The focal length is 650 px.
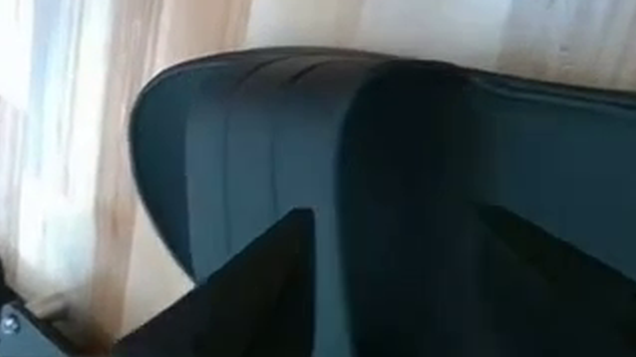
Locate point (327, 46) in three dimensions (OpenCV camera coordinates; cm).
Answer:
(0.3, -4.2, 20.5)

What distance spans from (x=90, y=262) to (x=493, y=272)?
0.26 meters

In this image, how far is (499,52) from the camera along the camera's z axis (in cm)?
17.1

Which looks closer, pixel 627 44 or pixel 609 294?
pixel 609 294

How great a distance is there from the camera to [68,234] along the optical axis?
315 mm

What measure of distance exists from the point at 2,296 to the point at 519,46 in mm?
264

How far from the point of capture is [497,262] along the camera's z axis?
0.09 m

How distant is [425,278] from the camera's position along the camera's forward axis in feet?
0.48

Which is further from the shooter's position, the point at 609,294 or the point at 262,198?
the point at 262,198

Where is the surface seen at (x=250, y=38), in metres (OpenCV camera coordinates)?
(-0.024, -0.049, 0.224)

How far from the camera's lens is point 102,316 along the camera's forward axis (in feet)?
1.02

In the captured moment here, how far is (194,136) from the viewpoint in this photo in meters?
0.16

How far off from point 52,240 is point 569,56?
0.26m

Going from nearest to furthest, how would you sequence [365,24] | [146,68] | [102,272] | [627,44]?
[627,44] < [365,24] < [146,68] < [102,272]

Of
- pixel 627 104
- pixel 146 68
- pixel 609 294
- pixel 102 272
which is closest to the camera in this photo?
pixel 609 294

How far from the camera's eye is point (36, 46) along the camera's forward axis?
0.30 m

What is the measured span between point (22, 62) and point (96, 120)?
6.0 cm

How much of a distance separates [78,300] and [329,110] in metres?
0.24

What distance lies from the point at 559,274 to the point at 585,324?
0.01 metres

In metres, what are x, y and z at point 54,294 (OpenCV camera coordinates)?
(-0.131, 0.057, 0.333)

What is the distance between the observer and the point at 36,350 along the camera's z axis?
0.30m

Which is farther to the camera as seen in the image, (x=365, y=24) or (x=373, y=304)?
(x=365, y=24)

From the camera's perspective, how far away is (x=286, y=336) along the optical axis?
0.08 meters
